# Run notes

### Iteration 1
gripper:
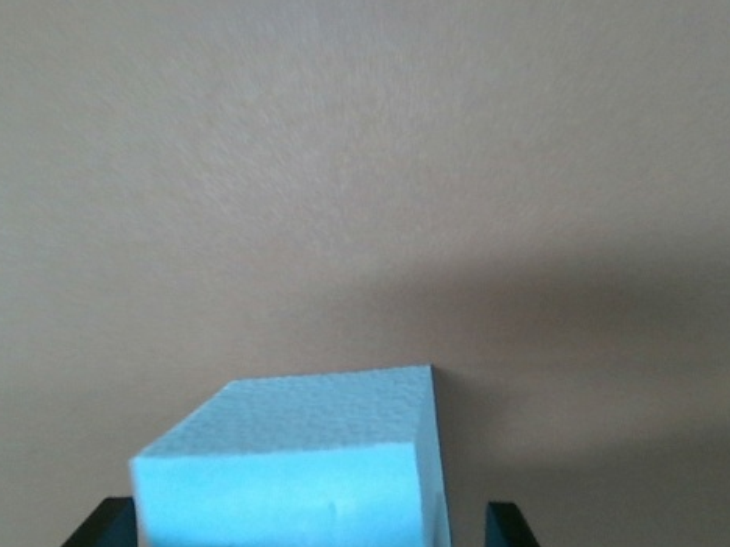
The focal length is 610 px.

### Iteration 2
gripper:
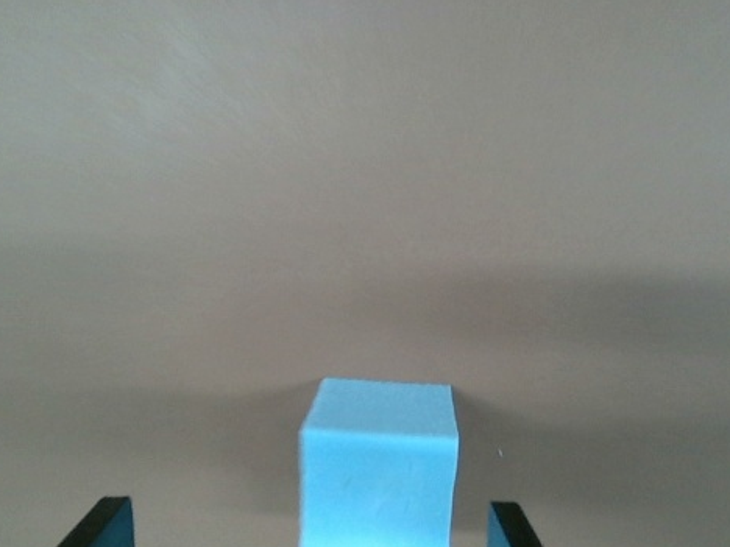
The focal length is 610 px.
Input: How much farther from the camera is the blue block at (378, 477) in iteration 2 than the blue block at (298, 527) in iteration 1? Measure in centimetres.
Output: 10.2
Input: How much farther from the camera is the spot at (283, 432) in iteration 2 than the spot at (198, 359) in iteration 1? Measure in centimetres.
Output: 10.5
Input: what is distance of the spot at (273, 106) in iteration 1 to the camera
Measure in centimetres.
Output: 17.1
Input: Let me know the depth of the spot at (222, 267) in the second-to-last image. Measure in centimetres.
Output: 17.8
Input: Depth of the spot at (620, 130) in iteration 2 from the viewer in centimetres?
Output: 25.4
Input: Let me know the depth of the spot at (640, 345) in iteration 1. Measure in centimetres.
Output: 16.2
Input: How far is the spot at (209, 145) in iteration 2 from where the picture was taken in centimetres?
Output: 26.7
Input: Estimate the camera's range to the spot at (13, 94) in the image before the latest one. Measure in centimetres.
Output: 18.1
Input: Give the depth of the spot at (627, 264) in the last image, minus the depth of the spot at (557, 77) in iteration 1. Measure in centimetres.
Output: 10.3
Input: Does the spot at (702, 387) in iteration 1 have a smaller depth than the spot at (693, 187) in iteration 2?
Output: Yes
